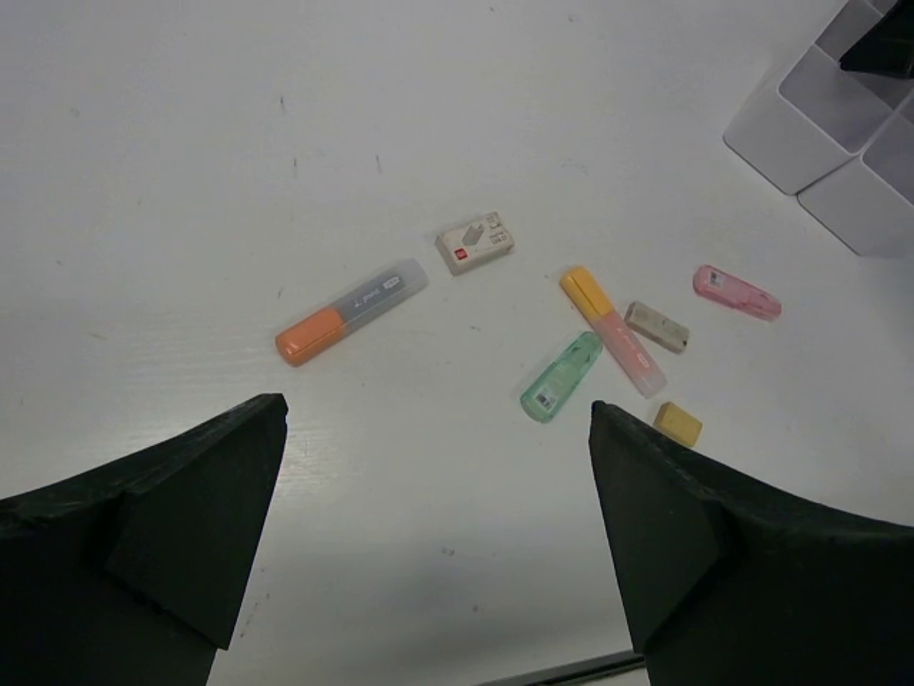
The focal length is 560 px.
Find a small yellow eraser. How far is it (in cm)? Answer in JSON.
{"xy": [679, 420], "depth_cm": 43.4}
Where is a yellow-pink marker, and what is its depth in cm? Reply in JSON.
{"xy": [613, 329], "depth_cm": 44.0}
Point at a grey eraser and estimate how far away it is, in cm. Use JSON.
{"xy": [657, 326], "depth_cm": 45.6}
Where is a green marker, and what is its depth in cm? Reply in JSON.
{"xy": [560, 375], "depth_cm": 41.8}
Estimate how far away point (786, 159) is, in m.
0.520
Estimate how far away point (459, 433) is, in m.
0.398
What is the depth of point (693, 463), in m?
0.098
